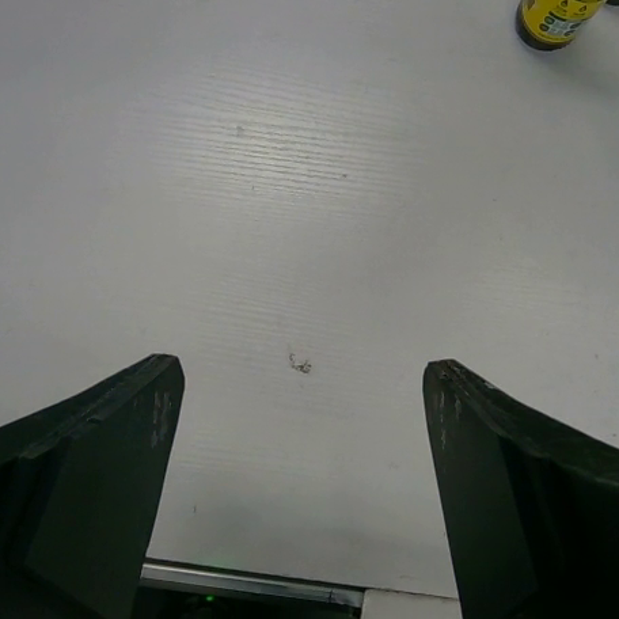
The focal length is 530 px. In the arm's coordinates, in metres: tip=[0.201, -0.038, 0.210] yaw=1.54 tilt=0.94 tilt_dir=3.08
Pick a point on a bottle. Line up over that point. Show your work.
Bottle: pixel (559, 3)
Going straight down, the gripper lands at: (298, 350)
Gap right in the image ≈ 0.153 m
Gap up in the image ≈ 0.208 m
Image right, in the arm's axes = (cos(yaw), sin(yaw)) = (cos(1.54), sin(1.54)) = (0.031, 1.000)
Image up, in the arm's axes = (-sin(yaw), cos(yaw)) = (-1.000, 0.031)
Move = gap right × image right + gap up × image up = 0.153 × (0.031, 1.000) + 0.208 × (-1.000, 0.031) = (-0.203, 0.159) m
Goal = tip + move = (0.201, -0.038) + (-0.203, 0.159) = (-0.002, 0.121) m
Distance to move = √((-0.203)² + 0.159²) = 0.258 m
Lined up already (within 0.02 m)? 0.258 ≥ 0.02, so no
